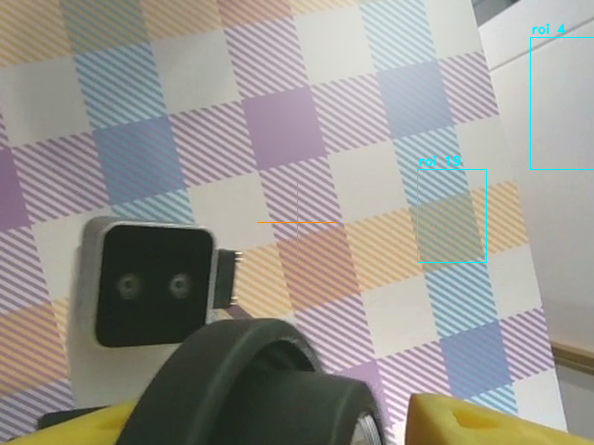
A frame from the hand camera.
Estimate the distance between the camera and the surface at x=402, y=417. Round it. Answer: Close to 69 cm.
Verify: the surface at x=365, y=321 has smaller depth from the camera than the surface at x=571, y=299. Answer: Yes
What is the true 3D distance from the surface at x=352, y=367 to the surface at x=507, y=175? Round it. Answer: Somewhere around 32 cm.
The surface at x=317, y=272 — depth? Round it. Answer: That's 66 cm.
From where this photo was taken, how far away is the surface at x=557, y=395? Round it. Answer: About 74 cm.
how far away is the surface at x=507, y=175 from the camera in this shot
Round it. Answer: 72 cm.
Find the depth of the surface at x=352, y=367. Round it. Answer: About 67 cm.
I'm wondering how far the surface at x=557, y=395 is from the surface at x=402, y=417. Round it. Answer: The distance is about 23 cm.
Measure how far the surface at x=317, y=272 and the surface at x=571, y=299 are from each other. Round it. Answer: Roughly 203 cm in a straight line.
